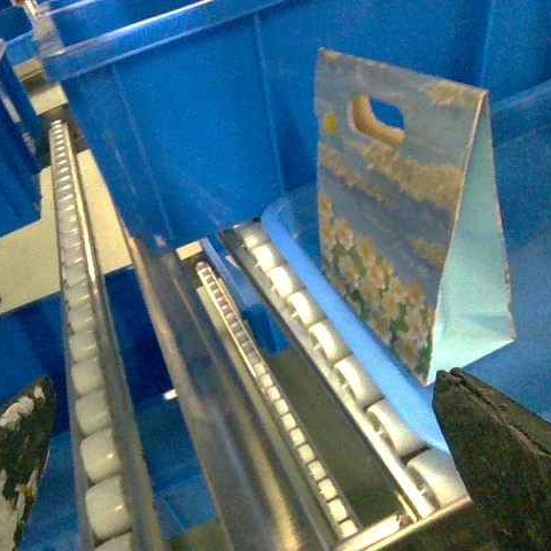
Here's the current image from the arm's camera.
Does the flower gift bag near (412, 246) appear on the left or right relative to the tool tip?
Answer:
right
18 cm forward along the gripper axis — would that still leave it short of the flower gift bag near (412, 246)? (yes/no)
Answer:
no
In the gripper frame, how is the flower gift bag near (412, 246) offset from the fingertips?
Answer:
right by 9.0 cm, then down by 2.6 cm, then forward by 12.8 cm
